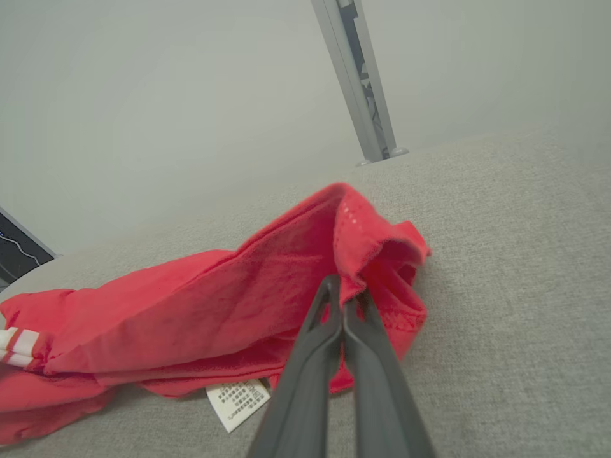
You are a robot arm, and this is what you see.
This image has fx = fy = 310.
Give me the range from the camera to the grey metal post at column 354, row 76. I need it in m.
0.565 meters
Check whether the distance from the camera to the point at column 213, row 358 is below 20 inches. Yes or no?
yes
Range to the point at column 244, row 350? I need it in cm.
15.9 centimeters
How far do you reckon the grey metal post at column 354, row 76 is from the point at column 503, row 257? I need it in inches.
19.4 inches
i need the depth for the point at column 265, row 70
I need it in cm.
58.2 centimeters
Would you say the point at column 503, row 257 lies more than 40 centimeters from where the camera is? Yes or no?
no
